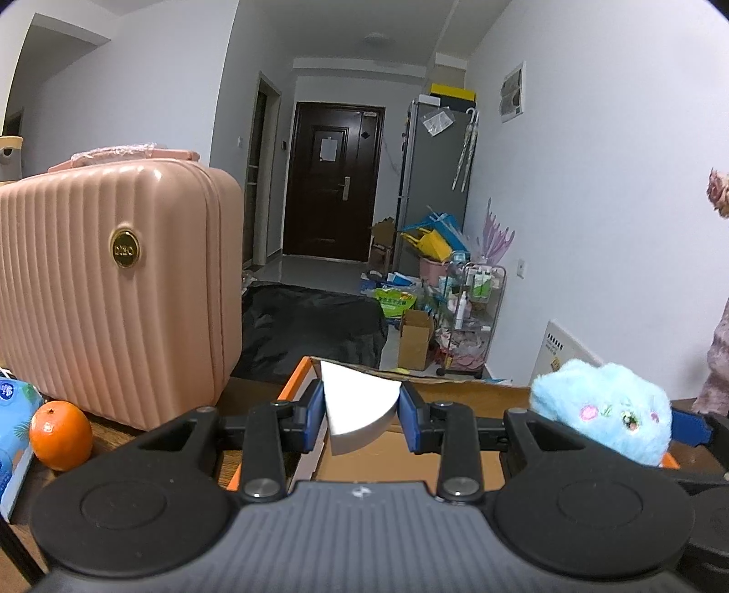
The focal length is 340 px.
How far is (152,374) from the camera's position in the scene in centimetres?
22.1

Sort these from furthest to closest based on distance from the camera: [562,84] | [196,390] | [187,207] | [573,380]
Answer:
[562,84]
[196,390]
[187,207]
[573,380]

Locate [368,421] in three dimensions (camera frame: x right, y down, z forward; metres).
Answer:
(0.002, 0.045, 0.127)

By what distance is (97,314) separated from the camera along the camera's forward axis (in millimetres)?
204

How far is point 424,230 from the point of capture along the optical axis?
2.491 meters

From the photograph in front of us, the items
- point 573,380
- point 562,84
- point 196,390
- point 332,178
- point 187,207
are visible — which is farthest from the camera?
point 332,178

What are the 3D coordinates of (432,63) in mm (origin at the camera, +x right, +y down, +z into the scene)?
(742, -2584, 2936)

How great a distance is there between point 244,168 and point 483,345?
2502mm

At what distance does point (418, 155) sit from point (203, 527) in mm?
2807

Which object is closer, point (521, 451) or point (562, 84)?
point (521, 451)

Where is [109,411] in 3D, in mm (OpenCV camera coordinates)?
(-229, 97, 235)

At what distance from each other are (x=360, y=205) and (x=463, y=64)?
2.241 meters

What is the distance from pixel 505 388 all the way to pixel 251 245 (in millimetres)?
3604

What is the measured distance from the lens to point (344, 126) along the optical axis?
4005 mm

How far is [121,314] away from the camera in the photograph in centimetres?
20.4

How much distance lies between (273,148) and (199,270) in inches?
148.46

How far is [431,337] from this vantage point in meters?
2.111

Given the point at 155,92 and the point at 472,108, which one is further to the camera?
the point at 472,108

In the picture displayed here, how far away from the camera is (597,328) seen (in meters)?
0.927

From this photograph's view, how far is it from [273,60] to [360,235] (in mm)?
2501

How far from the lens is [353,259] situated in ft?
15.079

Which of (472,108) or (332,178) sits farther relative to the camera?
(332,178)

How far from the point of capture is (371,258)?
4386 mm
